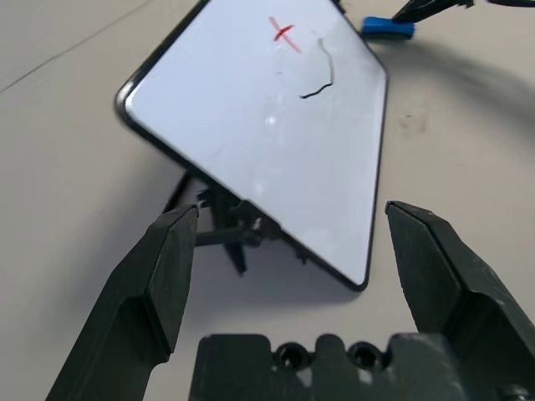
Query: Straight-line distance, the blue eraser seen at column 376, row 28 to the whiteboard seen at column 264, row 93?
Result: About 30.1 cm.
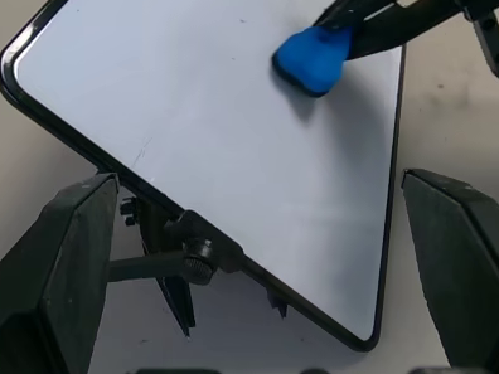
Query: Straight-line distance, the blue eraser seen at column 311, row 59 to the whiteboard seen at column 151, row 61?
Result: About 10.0 cm.
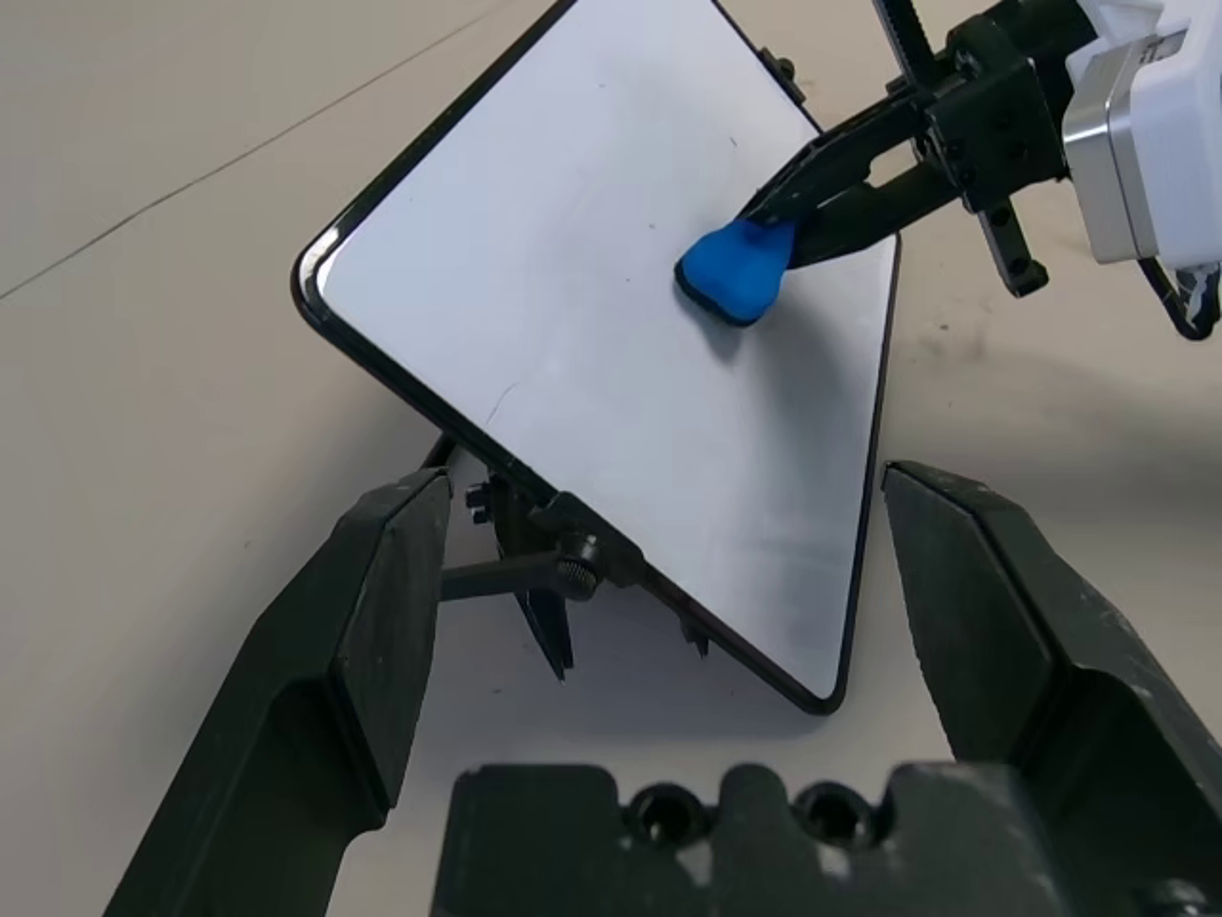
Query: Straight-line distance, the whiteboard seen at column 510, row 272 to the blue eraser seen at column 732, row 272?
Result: About 9.3 cm.
